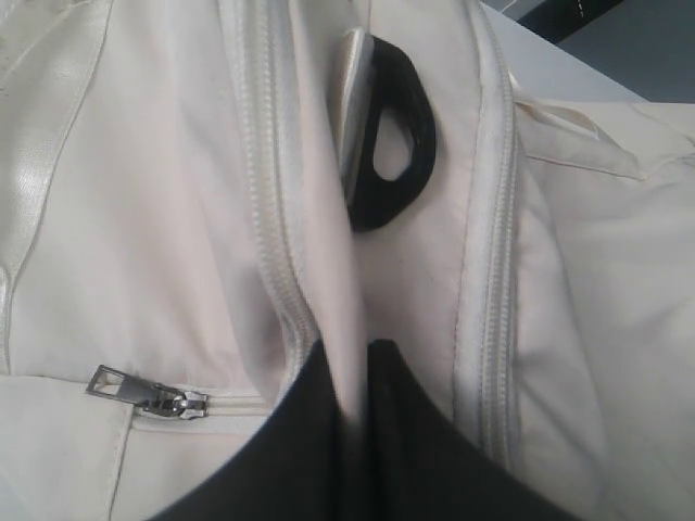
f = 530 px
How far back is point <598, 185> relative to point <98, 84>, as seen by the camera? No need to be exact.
11 centimeters
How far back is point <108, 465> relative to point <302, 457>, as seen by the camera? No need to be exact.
11 centimeters
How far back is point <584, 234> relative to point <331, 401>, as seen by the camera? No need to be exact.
25 centimeters
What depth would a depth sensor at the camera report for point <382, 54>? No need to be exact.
17 centimeters
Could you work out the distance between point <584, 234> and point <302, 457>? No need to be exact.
31 centimeters
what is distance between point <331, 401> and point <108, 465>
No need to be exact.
13 centimeters
